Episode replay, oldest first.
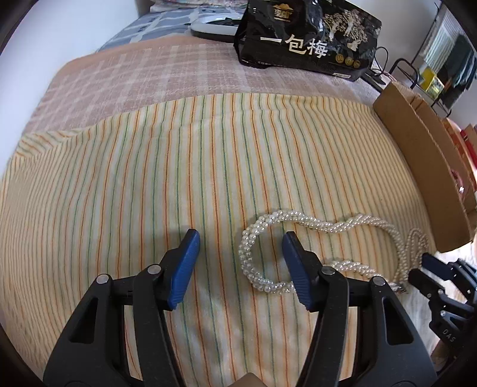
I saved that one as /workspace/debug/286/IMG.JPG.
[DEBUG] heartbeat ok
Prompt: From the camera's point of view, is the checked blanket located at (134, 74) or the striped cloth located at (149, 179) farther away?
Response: Farther: the checked blanket

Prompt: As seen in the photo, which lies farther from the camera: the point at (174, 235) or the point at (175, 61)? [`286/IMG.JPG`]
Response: The point at (175, 61), I'd say.

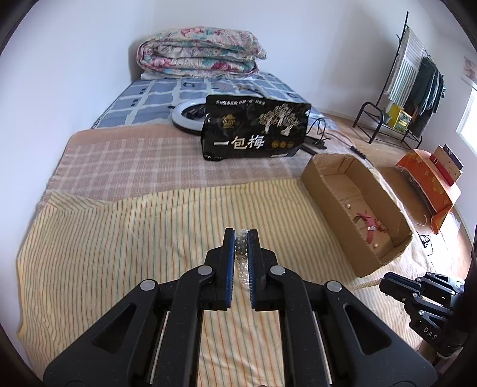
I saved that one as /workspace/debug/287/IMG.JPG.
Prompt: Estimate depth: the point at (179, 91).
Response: The depth is 70.8 cm.

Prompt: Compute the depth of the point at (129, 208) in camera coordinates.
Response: 26.8 cm or so.

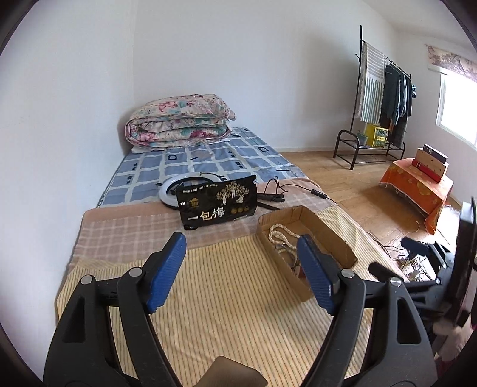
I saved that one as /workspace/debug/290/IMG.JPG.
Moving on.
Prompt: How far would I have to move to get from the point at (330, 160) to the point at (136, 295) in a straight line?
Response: Straight line: 218.8 cm.

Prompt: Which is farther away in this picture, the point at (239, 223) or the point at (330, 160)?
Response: The farther one is the point at (330, 160).

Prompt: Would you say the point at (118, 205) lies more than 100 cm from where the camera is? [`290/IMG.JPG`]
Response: no

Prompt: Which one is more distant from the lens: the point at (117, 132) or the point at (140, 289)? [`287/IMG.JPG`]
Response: The point at (117, 132), I'd say.

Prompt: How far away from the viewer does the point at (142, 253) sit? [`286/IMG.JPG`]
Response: I'd say 10.3 cm.

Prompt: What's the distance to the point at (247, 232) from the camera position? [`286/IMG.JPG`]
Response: The depth is 11.7 cm.

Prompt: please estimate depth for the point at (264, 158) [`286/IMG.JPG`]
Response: Roughly 14.5 cm.

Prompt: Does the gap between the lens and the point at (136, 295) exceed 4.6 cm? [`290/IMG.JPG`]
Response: yes

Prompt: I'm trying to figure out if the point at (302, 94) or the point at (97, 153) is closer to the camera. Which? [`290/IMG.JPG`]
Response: The point at (97, 153) is in front.

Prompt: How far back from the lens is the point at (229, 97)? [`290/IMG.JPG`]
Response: Roughly 155.8 cm from the viewpoint.

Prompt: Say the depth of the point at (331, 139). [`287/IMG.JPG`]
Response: Somewhere near 58.3 cm.

